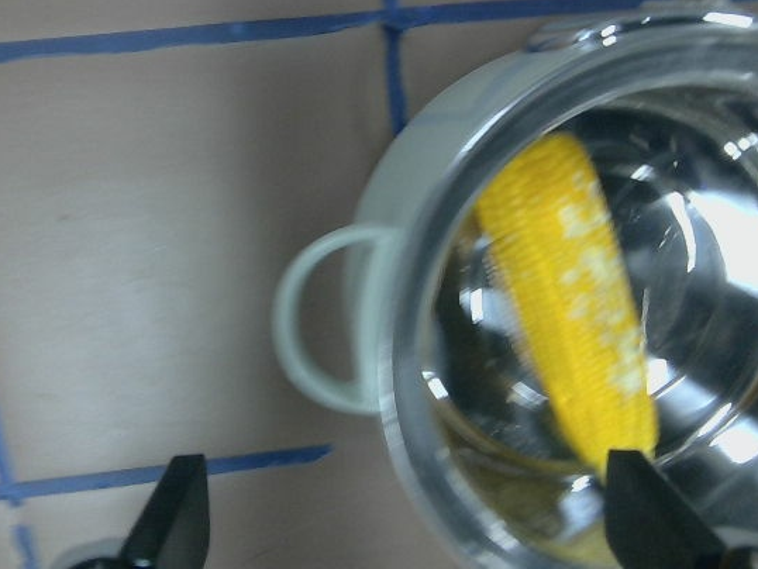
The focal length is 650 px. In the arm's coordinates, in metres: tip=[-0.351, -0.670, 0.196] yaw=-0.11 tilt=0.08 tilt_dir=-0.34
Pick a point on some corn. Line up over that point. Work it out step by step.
Corn: at (541, 210)
Spot straight below the gripper: (370, 366)
Offset right in the image ≈ 0.073 m
Offset up in the image ≈ 0.051 m
Image right, in the arm's axes = (cos(yaw), sin(yaw)) = (cos(-0.11), sin(-0.11)) = (0.994, -0.110)
Image up, in the arm's axes = (-sin(yaw), cos(yaw)) = (0.110, 0.994)
Move = offset right × image right + offset up × image up = 0.073 × (0.994, -0.110) + 0.051 × (0.110, 0.994) = (0.078, 0.043) m
Goal = tip + move = (-0.351, -0.670) + (0.078, 0.043) = (-0.273, -0.627) m
Distance to move = √(0.078² + 0.043²) = 0.089 m
Lined up to begin with (within 0.02 m)? 0.089 ≥ 0.02, so no
